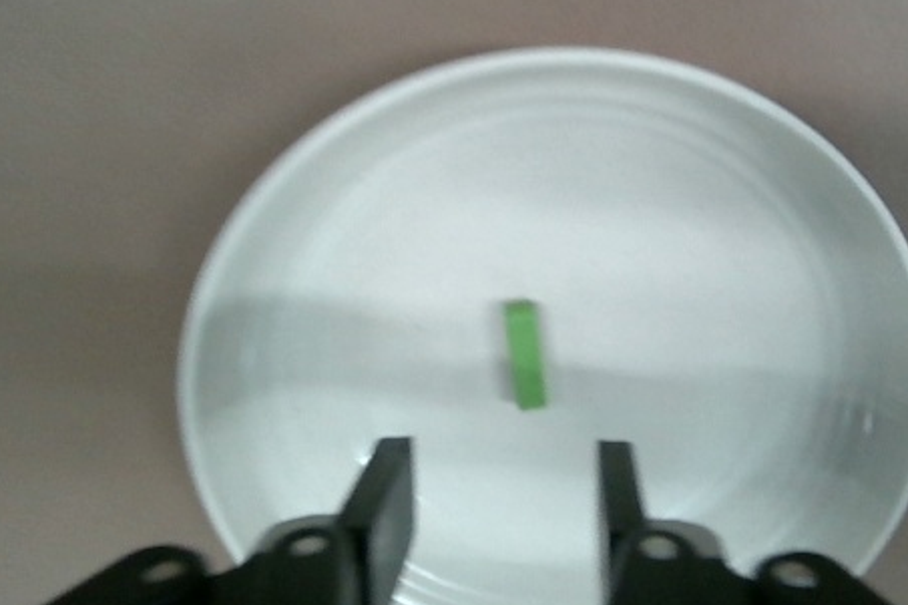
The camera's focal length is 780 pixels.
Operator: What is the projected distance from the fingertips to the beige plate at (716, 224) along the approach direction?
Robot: 5.4 centimeters
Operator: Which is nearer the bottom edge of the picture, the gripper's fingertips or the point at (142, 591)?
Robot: the point at (142, 591)
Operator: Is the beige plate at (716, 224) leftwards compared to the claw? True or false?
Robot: false
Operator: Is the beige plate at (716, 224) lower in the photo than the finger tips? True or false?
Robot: false
